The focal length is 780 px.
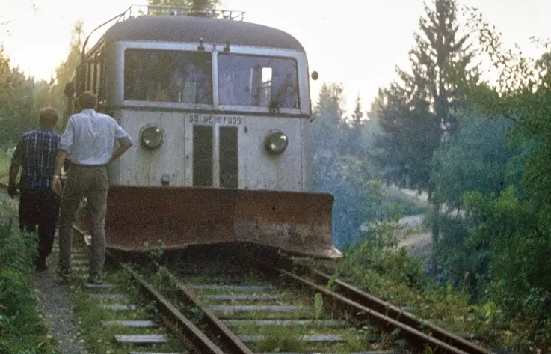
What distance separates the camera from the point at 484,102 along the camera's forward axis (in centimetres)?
2329

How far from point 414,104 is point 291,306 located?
1747 inches

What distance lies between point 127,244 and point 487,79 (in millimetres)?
16429

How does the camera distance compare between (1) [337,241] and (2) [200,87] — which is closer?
(2) [200,87]

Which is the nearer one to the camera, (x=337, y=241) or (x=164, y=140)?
(x=164, y=140)

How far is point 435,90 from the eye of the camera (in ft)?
165

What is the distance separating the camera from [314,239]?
957cm

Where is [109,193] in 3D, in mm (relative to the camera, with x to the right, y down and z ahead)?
(-1888, 188, 8829)

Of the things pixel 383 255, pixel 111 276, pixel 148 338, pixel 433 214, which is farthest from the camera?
pixel 433 214

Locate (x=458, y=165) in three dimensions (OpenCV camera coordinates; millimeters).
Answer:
(8545, -570, 37375)

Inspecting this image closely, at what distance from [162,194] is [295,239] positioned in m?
1.70

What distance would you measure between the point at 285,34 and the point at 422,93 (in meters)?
40.9

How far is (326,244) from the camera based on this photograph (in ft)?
31.6

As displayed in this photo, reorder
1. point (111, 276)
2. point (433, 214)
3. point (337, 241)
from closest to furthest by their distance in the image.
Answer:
1. point (111, 276)
2. point (433, 214)
3. point (337, 241)

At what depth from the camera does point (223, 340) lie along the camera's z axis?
5.95 meters

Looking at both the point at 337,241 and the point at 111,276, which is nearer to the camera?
the point at 111,276

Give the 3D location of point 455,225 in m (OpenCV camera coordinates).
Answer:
(8.38, 2.26, 37.33)

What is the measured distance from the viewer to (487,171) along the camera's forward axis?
3645cm

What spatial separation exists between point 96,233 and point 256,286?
6.05 feet

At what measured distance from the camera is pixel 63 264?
8279 millimetres

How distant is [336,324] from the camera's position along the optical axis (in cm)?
688

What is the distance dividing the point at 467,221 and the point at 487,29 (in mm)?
17420

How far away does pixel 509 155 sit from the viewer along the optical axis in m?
36.8
